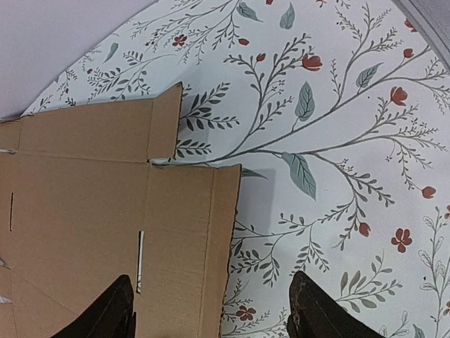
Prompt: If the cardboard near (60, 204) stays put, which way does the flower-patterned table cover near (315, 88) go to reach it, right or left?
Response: left

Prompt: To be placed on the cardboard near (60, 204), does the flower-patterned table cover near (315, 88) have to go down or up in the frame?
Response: down

